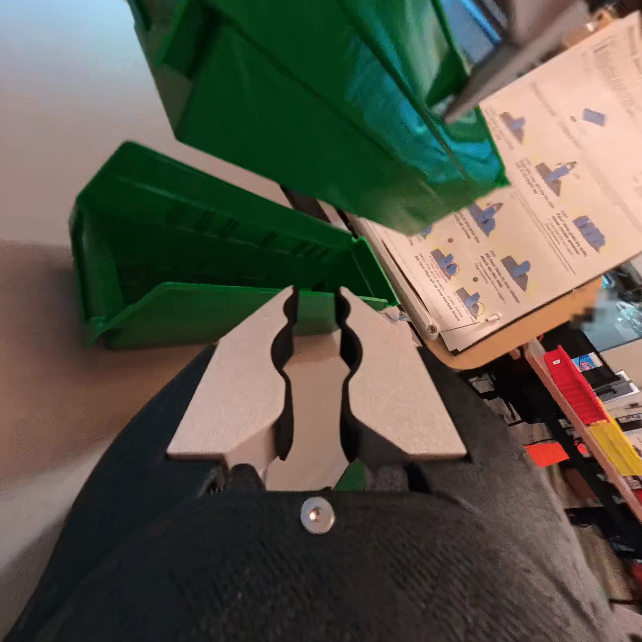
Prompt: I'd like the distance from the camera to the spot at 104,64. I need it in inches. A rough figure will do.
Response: 13 inches

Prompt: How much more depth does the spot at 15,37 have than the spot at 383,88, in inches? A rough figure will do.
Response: 5 inches

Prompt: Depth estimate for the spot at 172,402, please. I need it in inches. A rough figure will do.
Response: 3 inches

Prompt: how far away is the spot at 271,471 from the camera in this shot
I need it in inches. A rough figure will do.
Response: 10 inches

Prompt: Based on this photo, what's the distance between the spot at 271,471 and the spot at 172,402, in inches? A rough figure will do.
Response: 8 inches

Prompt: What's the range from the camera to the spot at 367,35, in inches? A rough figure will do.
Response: 4 inches

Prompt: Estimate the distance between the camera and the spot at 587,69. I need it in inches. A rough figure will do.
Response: 16 inches

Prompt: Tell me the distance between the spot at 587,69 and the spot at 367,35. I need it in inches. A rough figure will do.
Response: 20 inches

